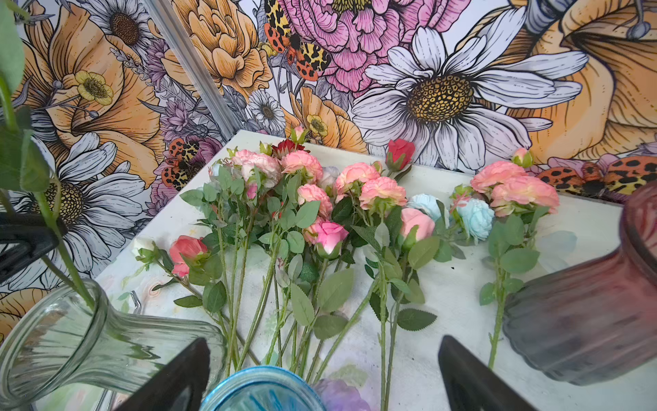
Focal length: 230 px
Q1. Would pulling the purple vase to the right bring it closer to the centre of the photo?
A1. no

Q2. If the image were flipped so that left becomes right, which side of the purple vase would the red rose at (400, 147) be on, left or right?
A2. right

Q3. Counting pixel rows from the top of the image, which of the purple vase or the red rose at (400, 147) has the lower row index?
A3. the red rose

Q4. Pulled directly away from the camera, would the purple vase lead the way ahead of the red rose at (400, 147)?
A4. no

